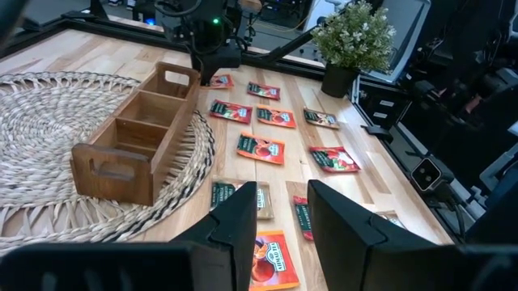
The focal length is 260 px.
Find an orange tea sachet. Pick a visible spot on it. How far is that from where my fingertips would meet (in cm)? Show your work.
Where the fingertips would meet: at (284, 193), depth ≈ 11.0 cm
Orange tea sachet: at (261, 149), depth ≈ 41.9 cm
Forward = object depth - fingertip depth = 41.9 - 11.0 = 30.9 cm
Right of the fingertips ≈ -0.8 cm
Down from the fingertips ≈ -1.7 cm
Distance = √(forward² + right² + down²) = √(30.9² + (-0.8)² + (-1.7)²) = 31.0 cm
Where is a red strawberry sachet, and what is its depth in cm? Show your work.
Pixel: (236, 112)
Edge pixels: (211, 107), (251, 115)
Size in the image = √((251 - 211)² + (115 - 107)²) = 41 px
Actual size ≈ 7.5 cm
Depth = focal length × actual size / size in the image = 260 × 7.5 / 41 = 47.6 cm
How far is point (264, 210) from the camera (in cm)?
31.9
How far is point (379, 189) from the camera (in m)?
0.413
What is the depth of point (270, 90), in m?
0.616
